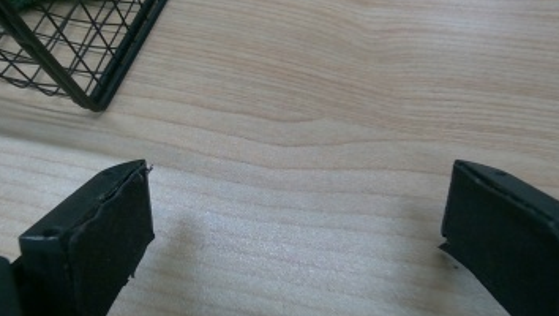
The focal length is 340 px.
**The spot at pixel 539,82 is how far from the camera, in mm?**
Roughly 130mm.

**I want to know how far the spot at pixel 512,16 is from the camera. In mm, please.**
Roughly 145mm.

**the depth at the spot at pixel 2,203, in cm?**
Roughly 11.2cm.

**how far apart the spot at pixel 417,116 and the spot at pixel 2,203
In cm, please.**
Roughly 14.6cm.

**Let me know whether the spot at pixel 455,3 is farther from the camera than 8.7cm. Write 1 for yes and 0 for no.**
1

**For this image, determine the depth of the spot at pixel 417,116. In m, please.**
Roughly 0.124m.

